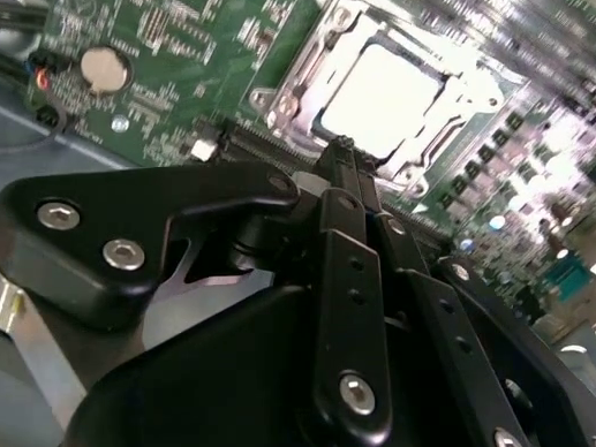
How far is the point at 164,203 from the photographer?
88 millimetres

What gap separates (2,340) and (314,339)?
54 millimetres

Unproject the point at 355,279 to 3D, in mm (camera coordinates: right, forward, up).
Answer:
(11, 88, -11)

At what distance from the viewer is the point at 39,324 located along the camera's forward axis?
7.0 centimetres

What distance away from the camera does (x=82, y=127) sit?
22.3cm

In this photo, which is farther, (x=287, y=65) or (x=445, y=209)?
(x=445, y=209)

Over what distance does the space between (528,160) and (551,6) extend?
7.4 cm

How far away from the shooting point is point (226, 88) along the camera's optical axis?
0.210 meters

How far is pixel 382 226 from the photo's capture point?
120 mm

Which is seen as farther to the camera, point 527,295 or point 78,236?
point 527,295

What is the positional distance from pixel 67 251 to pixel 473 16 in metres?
0.184

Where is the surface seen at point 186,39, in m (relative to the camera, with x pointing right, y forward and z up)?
(-0.049, 0.198, 0.081)

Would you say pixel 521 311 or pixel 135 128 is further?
pixel 521 311

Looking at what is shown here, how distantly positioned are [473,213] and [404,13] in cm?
11.4

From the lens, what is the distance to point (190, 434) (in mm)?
57

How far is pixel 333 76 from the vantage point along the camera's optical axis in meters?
0.199

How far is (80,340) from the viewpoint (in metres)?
0.070

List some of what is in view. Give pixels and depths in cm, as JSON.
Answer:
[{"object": "cpu", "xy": [385, 92], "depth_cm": 20.1}]
